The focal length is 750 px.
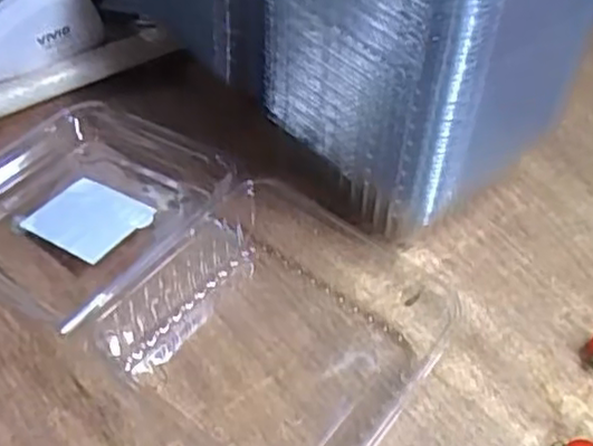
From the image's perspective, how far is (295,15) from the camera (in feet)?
1.581

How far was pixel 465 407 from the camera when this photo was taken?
469 millimetres

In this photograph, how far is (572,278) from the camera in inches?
21.31

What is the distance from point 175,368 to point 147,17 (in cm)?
32.9

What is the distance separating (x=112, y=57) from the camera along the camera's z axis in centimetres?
63.1

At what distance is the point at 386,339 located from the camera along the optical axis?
49.3 centimetres

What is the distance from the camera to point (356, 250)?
0.533m

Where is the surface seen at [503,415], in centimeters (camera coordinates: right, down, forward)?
(13.0, 12.0, 46.7)

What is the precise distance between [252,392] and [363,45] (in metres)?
0.222

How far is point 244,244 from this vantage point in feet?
1.742

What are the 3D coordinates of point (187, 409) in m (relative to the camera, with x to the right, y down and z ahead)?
(-0.065, 0.112, 0.455)

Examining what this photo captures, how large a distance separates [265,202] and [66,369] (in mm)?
174

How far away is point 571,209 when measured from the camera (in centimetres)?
58.6

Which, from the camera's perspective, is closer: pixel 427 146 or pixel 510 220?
pixel 427 146

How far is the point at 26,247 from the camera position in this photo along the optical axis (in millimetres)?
518

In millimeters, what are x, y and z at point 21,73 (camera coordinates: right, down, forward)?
(-217, -119, 603)

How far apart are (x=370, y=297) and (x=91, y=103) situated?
0.271 meters

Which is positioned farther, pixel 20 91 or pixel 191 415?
pixel 20 91

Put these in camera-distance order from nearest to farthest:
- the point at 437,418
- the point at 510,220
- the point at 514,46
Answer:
the point at 514,46, the point at 437,418, the point at 510,220

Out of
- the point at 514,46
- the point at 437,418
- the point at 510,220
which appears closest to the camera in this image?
the point at 514,46

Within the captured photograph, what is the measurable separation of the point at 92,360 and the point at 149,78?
0.865ft

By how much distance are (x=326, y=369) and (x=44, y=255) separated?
0.205 m
